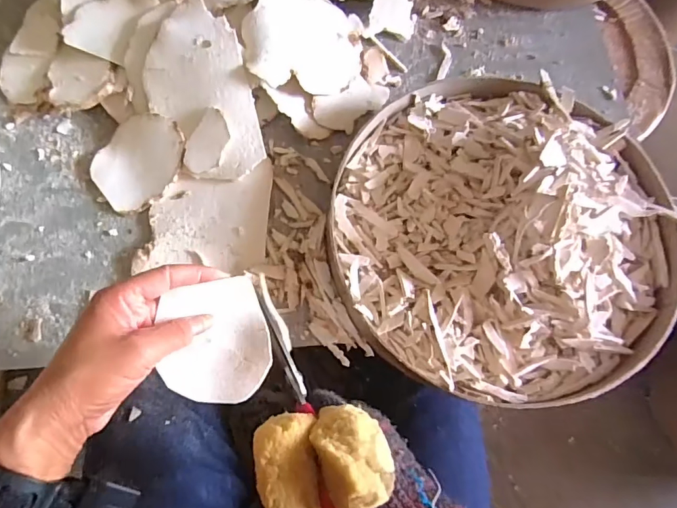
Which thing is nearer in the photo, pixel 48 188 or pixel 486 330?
pixel 486 330

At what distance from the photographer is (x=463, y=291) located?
0.391m

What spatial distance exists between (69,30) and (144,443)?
41.2cm

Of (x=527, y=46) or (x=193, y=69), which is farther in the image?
(x=527, y=46)

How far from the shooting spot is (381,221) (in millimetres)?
419

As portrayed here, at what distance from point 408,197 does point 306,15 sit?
0.209 metres

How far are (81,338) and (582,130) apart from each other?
0.450 metres

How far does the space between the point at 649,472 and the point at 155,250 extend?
94.0cm

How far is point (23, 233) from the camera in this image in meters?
0.413

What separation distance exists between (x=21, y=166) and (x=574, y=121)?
53.1cm

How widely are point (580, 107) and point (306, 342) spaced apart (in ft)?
1.122

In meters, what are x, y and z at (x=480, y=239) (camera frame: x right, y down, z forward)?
(0.119, -0.012, 0.388)

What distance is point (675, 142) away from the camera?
82.0 cm

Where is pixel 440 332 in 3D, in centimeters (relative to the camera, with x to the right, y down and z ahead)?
(8.3, 6.5, 37.9)

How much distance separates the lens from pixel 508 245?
390 millimetres

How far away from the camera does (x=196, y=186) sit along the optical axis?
0.432 meters

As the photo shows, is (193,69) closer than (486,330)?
No

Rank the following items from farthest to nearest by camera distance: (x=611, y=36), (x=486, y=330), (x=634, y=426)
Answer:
(x=634, y=426) → (x=611, y=36) → (x=486, y=330)

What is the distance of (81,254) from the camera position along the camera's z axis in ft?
1.350

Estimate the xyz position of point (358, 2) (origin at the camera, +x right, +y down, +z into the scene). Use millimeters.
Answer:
(21, -275, 502)

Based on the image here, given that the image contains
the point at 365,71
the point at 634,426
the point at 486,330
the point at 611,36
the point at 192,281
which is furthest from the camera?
the point at 634,426

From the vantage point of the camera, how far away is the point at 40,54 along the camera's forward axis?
456 millimetres

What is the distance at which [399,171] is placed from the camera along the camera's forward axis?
17.51 inches
